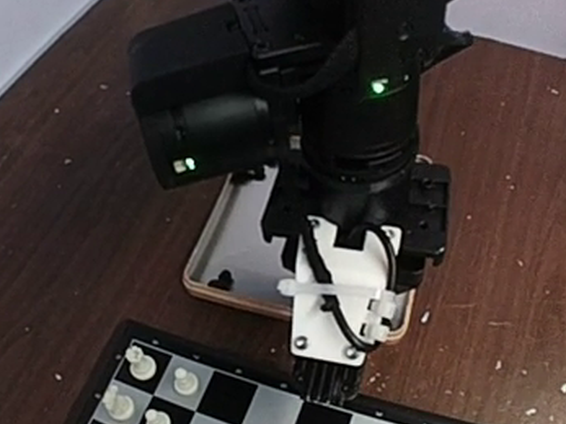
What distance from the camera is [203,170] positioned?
23.0cm

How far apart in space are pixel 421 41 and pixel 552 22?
537mm

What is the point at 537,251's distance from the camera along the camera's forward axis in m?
0.41

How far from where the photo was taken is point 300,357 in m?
0.27

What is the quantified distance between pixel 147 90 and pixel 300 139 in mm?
83

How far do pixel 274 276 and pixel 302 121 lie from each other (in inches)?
7.56

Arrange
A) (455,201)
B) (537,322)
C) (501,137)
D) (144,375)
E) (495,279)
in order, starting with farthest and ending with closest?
(501,137) → (455,201) → (495,279) → (537,322) → (144,375)

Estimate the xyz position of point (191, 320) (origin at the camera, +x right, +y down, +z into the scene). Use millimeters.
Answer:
(-67, 80, 397)

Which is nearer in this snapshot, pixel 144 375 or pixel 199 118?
pixel 199 118

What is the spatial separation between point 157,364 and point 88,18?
51.4 centimetres

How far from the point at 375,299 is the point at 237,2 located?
0.494ft

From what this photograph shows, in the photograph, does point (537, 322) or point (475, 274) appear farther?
point (475, 274)

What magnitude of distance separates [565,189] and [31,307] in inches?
18.44

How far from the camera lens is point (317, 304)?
0.873ft

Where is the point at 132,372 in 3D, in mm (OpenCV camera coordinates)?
(-99, 109, 349)

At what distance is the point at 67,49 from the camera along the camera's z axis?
635 millimetres

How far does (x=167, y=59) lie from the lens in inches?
8.11

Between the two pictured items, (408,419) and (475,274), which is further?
(475,274)

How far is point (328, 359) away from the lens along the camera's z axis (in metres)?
0.26

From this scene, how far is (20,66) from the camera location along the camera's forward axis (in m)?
0.63

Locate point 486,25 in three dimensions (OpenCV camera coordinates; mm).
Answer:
(265, -235, 645)

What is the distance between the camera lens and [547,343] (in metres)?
0.37

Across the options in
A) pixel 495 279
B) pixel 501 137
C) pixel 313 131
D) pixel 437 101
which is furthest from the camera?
pixel 437 101
